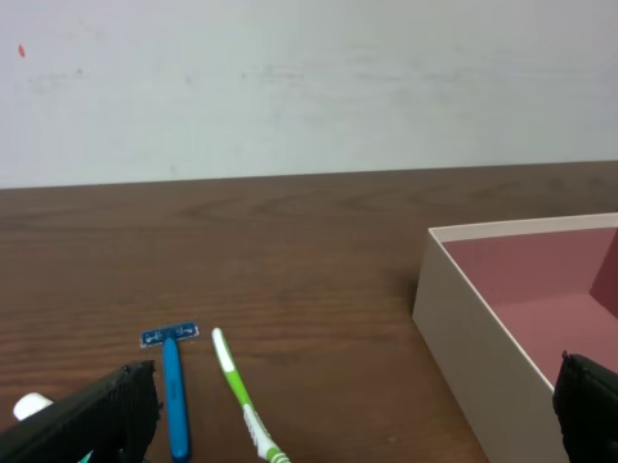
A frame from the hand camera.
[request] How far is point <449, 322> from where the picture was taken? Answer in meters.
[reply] 0.282 m.
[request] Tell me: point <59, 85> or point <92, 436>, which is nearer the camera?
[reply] Point <92, 436>.
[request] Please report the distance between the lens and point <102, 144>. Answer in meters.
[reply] 0.564 m.
